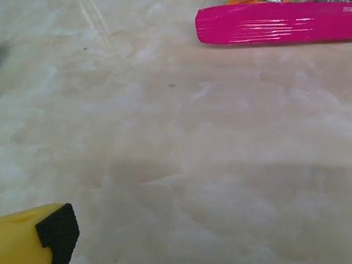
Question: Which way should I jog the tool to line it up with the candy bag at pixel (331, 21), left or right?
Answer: right

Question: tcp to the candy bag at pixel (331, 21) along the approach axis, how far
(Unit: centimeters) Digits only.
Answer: 11.8

